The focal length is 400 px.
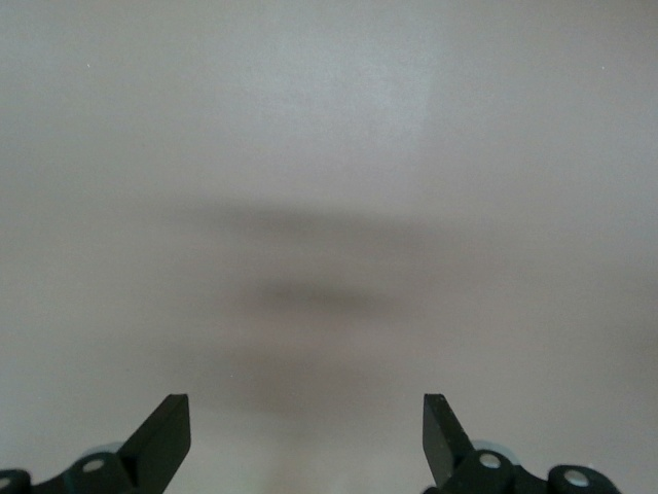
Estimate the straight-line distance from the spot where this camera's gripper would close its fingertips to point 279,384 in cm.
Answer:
39.1

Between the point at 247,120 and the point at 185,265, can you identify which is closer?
the point at 247,120

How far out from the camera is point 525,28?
41.9cm

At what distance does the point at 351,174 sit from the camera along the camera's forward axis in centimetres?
46.1

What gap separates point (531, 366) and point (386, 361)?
192 mm

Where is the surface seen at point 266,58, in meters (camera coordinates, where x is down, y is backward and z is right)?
(-0.209, -0.429, -0.071)

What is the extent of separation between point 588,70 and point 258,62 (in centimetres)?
35.9

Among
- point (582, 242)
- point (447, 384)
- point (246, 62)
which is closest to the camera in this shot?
point (246, 62)

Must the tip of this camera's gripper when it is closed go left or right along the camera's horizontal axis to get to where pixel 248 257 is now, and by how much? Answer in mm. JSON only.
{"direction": "left", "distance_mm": 92}

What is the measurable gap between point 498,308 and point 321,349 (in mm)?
231

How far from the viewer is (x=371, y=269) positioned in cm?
49.0

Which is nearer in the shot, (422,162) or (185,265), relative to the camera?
(422,162)

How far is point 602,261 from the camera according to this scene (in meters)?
0.485

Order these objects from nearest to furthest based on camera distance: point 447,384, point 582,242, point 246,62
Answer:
point 246,62 < point 582,242 < point 447,384

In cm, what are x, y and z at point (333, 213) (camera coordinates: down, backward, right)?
(-4.5, -47.3, 0.2)

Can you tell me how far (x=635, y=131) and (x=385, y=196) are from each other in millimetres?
290

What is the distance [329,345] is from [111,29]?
43.8 cm

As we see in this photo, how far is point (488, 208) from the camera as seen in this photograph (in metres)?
0.470

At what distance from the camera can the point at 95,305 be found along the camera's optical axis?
1.656 feet

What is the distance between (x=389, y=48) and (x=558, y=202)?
26.4 centimetres

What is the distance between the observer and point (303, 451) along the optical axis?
0.560 meters

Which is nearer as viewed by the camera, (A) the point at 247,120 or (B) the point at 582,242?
(A) the point at 247,120

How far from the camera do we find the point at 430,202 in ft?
1.536

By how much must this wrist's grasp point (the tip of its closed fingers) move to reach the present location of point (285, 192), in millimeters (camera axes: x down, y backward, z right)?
(-131, -303, -45)

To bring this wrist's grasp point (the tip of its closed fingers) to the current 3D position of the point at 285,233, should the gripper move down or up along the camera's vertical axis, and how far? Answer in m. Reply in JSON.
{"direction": "up", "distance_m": 0.084}

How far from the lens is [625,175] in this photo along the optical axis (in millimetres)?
458

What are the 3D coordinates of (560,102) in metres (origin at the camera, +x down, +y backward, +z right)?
(-0.165, -0.438, 0.254)
